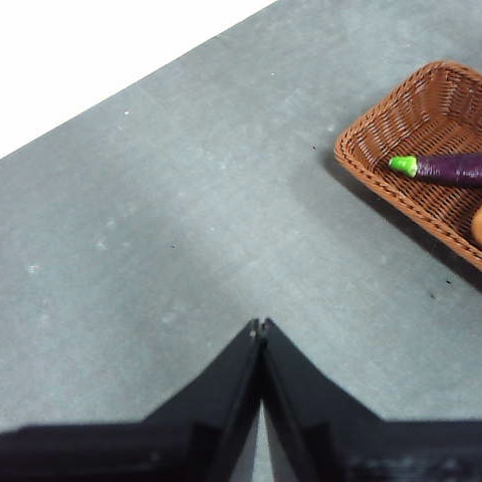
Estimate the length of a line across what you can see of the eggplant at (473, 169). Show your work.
Real span ≈ 3.9 cm
Edges: (472, 153), (475, 186)
Span in the image = √((475 - 472)² + (186 - 153)²) = 33 px
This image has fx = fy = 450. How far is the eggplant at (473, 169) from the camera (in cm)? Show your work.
Depth = focal length · real span / span in the image = 450 · 3.9 / 33 = 53.2 cm
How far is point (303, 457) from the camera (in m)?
0.07
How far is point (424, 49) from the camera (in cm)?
69.5
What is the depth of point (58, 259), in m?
0.56
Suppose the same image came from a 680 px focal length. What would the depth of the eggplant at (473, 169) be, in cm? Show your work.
Depth = focal length · real span / span in the image = 680 · 3.9 / 33 = 80.4 cm
